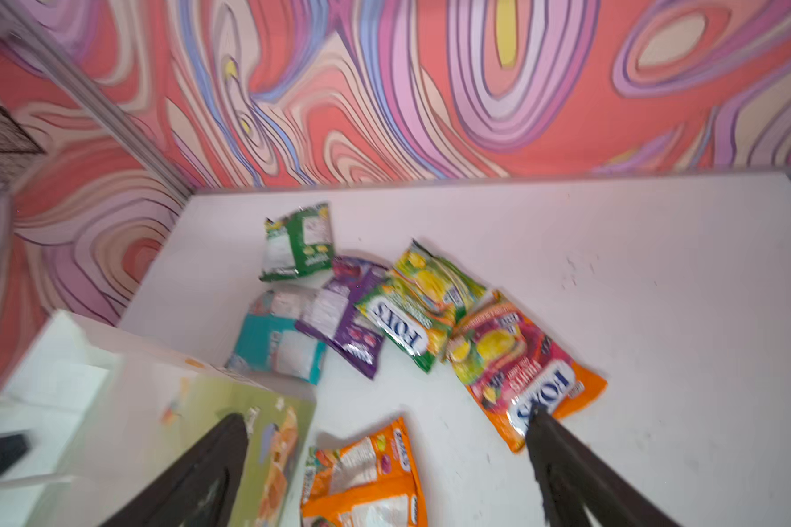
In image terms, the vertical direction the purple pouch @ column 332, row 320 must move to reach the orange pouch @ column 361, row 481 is down.
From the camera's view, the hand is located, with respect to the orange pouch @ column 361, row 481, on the right.
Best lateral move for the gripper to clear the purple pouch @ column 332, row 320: right.
